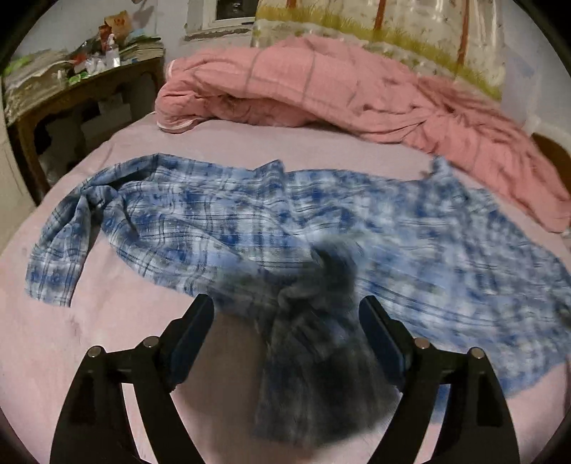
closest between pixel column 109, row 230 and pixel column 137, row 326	pixel column 137, row 326
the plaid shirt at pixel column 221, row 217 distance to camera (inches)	8.2
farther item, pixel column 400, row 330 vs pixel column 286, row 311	pixel column 286, row 311
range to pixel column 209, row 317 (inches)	4.0
